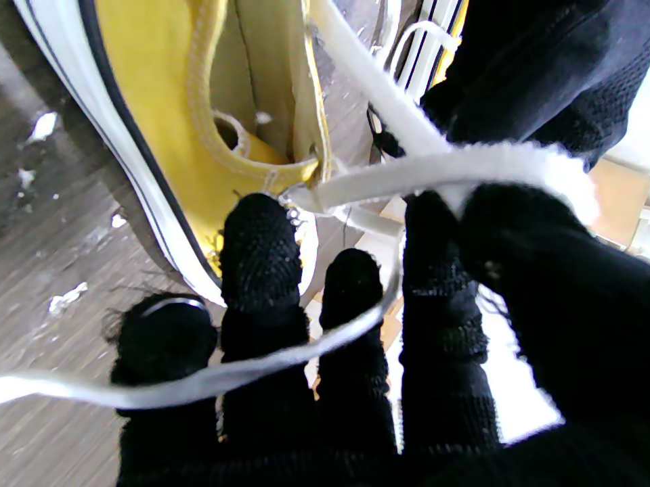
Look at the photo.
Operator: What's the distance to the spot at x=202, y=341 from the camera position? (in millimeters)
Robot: ~84 millimeters
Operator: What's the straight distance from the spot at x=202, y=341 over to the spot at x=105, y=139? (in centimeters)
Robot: ~8.6 centimeters
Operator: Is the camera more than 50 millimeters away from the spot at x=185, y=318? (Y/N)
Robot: Y
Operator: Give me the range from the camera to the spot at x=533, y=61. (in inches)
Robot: ~4.6 inches
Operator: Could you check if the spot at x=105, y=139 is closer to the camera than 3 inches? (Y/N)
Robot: N
